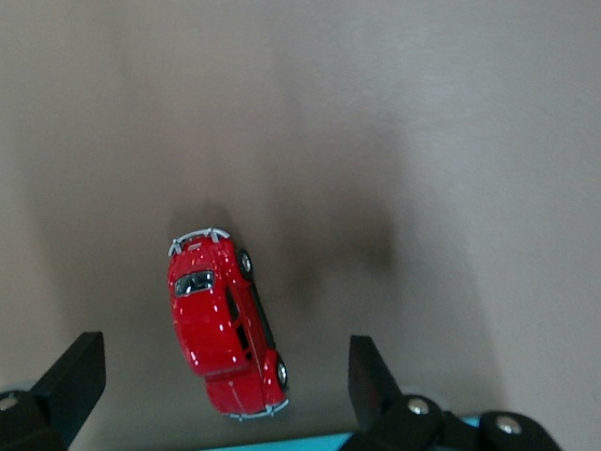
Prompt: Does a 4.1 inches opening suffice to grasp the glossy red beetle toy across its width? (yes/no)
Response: yes

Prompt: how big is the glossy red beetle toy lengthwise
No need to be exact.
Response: 4 inches

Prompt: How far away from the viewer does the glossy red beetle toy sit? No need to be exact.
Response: 8 inches

